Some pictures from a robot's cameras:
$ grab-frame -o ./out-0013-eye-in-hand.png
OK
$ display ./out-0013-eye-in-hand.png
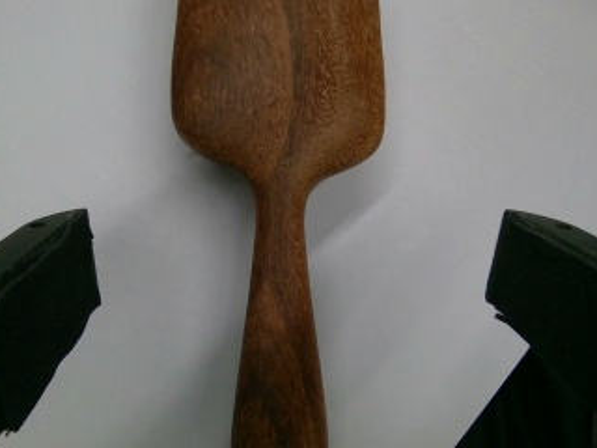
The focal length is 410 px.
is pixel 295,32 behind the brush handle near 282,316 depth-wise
Yes
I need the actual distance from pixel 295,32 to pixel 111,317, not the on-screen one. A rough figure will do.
5 inches
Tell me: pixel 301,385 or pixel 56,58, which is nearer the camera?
Pixel 301,385
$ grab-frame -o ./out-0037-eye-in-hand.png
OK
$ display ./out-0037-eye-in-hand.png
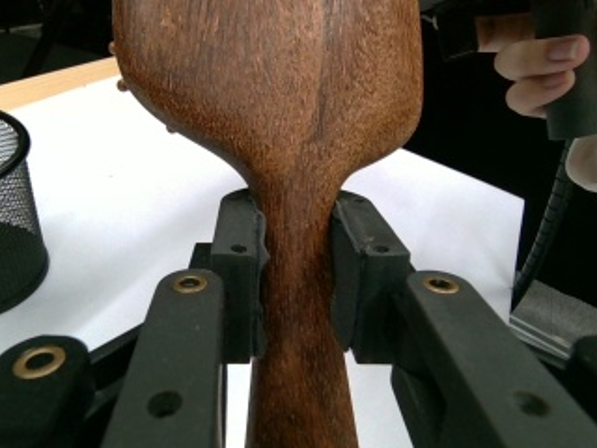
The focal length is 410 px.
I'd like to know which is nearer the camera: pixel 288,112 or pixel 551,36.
Pixel 288,112
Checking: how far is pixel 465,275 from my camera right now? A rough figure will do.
15 inches
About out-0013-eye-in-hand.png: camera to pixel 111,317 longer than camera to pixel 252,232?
No
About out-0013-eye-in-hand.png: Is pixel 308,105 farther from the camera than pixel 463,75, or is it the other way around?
Pixel 463,75
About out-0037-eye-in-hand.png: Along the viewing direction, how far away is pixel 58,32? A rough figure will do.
27 inches
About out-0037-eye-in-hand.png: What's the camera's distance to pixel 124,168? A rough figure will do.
14 inches
